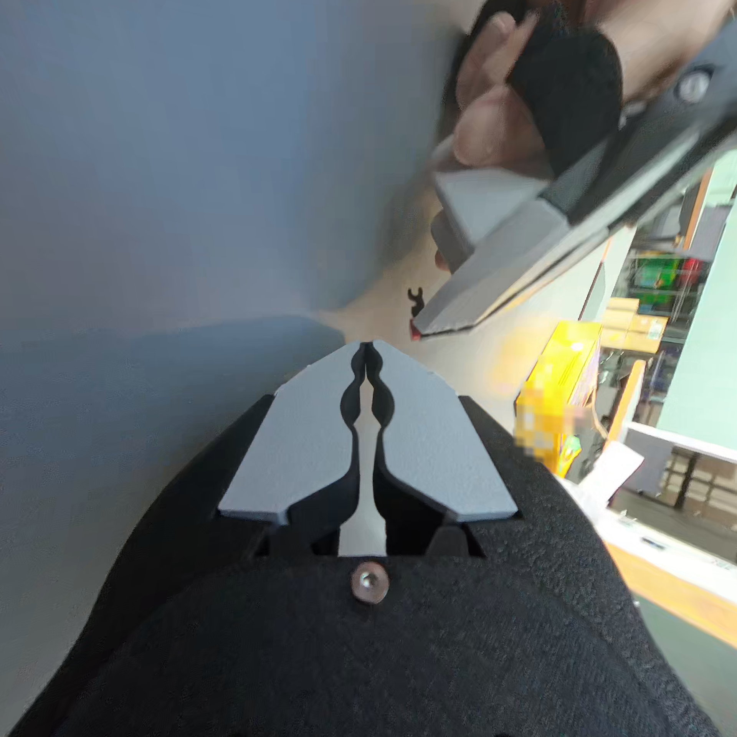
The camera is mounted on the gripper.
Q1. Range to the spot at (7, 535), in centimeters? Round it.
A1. 8

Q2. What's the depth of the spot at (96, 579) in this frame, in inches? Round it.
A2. 4

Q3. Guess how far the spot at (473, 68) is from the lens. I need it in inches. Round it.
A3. 5

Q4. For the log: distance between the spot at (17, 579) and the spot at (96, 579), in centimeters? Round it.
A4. 2

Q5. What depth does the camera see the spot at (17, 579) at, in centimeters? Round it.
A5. 8

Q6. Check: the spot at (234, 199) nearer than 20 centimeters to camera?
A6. Yes.

